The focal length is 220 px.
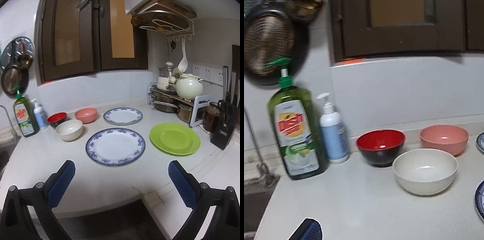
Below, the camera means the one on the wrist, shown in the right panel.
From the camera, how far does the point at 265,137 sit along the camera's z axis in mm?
573

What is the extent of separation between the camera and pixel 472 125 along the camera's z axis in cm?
57.0

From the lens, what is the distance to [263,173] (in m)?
0.499

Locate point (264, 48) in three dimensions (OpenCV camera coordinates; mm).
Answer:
(-237, -170, 466)

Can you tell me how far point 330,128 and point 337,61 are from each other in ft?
0.603

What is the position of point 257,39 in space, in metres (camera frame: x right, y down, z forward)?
(-0.254, -0.193, 0.458)

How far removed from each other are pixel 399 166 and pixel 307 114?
8.53 inches

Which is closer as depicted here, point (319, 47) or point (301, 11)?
point (301, 11)

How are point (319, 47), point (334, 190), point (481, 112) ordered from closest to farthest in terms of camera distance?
point (334, 190) < point (319, 47) < point (481, 112)

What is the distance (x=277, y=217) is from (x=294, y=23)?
0.400 metres

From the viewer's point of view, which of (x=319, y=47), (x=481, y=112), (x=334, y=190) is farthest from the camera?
(x=481, y=112)

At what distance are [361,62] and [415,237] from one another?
1.316 ft

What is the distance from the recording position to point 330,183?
45.9cm

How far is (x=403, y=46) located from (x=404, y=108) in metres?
0.158

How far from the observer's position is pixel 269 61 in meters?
0.475

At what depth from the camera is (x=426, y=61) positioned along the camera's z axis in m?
0.530

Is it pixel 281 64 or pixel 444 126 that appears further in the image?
pixel 444 126

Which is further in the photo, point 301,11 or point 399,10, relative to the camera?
point 399,10

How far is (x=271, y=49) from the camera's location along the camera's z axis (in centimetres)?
46.7

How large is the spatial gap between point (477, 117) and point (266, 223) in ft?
1.929

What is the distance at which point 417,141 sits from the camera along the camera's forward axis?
1.893ft

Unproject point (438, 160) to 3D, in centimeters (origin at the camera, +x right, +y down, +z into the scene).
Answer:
(14.5, 7.9, 41.6)

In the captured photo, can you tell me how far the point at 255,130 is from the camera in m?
0.566
